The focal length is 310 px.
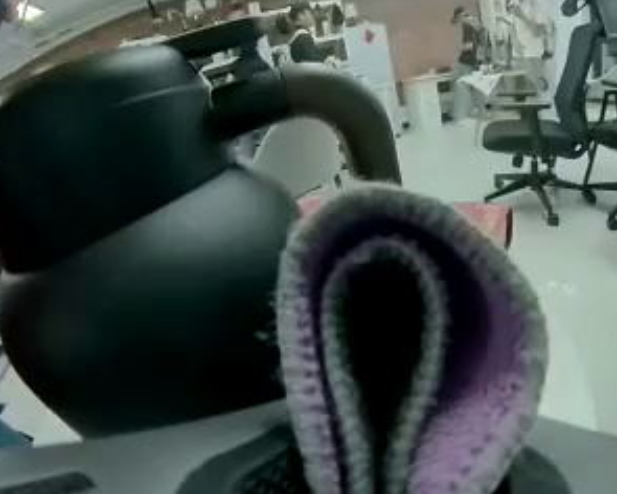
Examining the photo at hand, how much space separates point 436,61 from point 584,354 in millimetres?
4678

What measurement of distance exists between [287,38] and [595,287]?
153.16 inches

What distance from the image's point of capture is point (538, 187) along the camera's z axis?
1395mm

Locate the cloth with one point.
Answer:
(408,384)

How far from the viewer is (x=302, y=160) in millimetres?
1076

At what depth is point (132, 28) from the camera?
3.410 m

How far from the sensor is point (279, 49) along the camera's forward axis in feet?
11.227

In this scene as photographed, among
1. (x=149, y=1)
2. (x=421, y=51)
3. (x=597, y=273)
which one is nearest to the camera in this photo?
(x=597, y=273)

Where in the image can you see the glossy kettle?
[124, 277]

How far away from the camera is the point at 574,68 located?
1.048m

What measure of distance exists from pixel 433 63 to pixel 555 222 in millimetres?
3856

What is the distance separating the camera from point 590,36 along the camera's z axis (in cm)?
85.9

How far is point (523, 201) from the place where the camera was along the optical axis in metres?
1.580

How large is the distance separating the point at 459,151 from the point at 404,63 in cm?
211.6

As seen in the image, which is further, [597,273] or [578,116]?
[578,116]

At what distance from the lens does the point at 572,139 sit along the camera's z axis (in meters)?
1.140

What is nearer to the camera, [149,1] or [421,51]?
[149,1]

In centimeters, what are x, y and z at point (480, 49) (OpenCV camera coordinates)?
(208.4, -257.4, 320.4)

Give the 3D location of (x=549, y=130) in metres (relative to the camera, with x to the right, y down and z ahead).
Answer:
(1.207, -0.607, 1.248)
